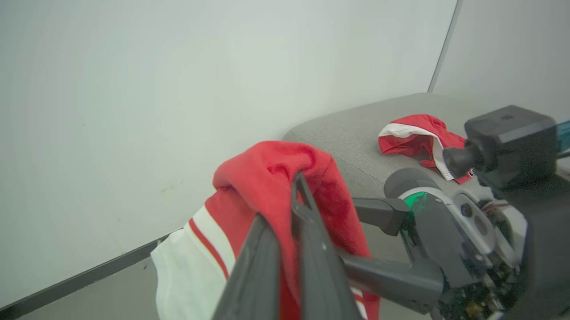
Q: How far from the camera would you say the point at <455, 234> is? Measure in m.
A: 0.136
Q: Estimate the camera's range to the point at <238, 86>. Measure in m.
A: 0.583
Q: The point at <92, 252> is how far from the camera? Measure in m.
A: 0.526
